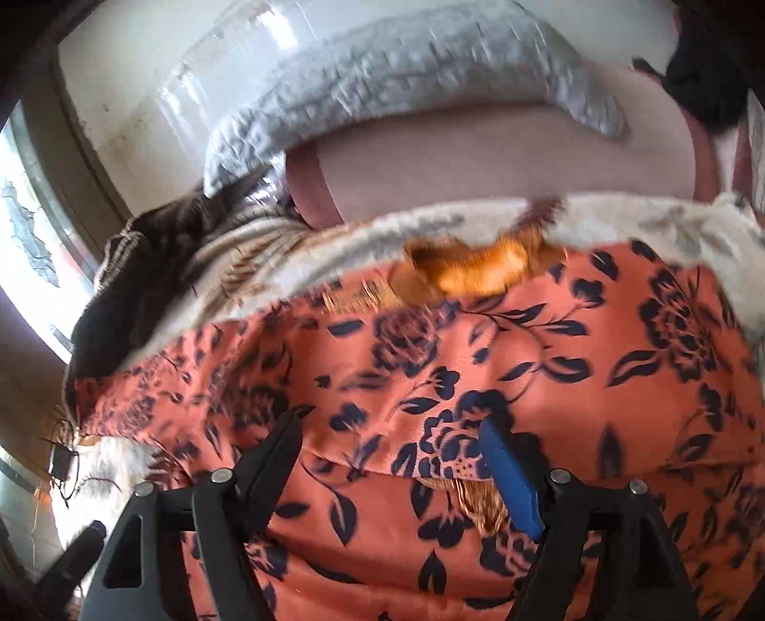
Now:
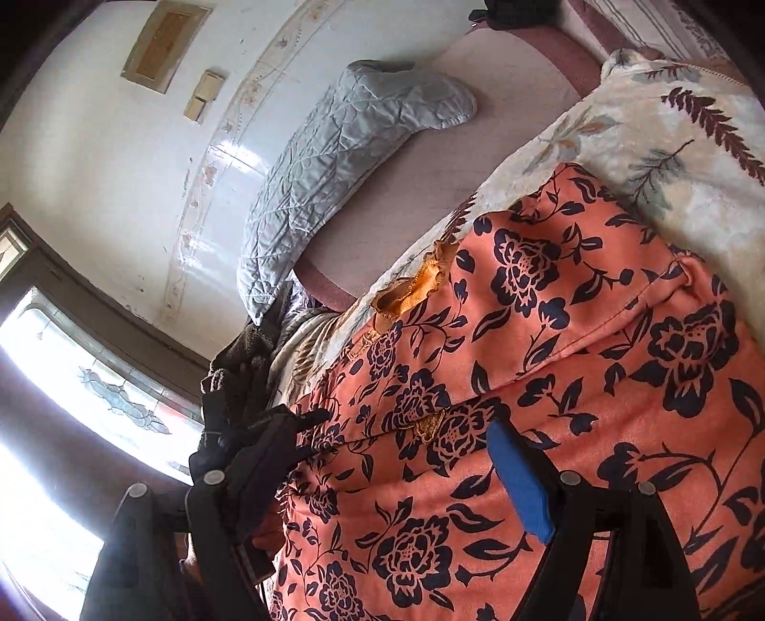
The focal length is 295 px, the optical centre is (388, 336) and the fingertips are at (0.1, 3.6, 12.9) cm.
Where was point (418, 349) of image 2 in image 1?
[485, 353]
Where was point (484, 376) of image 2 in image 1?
[618, 453]
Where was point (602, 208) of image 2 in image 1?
[735, 339]
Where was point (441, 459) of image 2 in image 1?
[510, 569]
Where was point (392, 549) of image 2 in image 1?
out of view
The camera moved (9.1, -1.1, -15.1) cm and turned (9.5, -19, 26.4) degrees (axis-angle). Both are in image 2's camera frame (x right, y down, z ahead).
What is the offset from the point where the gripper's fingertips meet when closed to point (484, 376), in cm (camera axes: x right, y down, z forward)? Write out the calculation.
In image 1: (618, 453)
Lens distortion: too large to triangulate
Depth ≈ 19.4 cm
Right of the camera ≈ 6.7 cm
Down from the camera ≈ 2.8 cm
From the fingertips = (right, down, depth) - fingertips = (6.7, 2.8, 19.4) - (0.1, 3.6, 12.9) = (6.6, -0.8, 6.5) cm
Would closing now pinch that exact spot? no
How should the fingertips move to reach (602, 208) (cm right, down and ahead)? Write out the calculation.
In image 1: (735, 339)
Lens distortion: too large to triangulate
Depth ≈ 16.7 cm
Right of the camera ≈ 16.6 cm
Down from the camera ≈ -9.9 cm
From the fingertips = (right, down, depth) - fingertips = (16.6, -9.9, 16.7) - (0.1, 3.6, 12.9) = (16.5, -13.5, 3.8) cm
Would closing now pinch that exact spot? no
